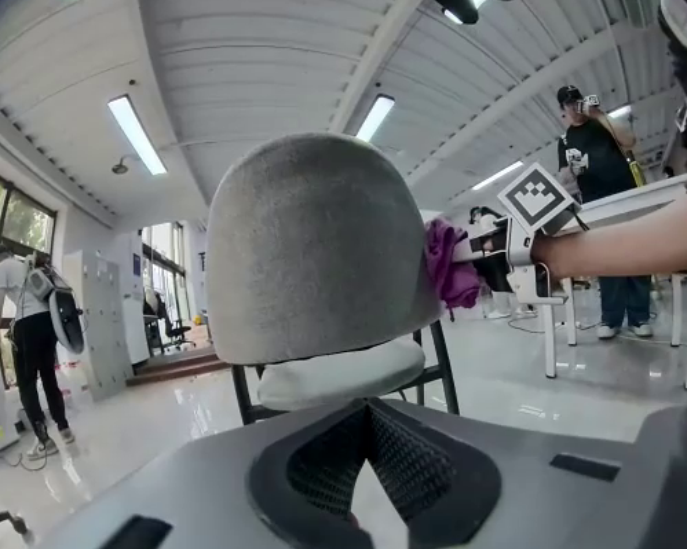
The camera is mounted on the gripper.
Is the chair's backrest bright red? No, it's grey.
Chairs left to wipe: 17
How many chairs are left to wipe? 17 chairs
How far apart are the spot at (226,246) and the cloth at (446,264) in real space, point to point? Best guess: 31.3 centimeters.
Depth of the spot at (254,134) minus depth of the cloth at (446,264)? It's 218.7 centimeters deeper.
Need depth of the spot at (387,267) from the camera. Depth: 26.8 centimeters.
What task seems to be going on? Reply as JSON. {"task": "wiping a chair with a cloth"}
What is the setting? A bright indoor workspace with a shiny pale floor and a white ceiling with strip lights.
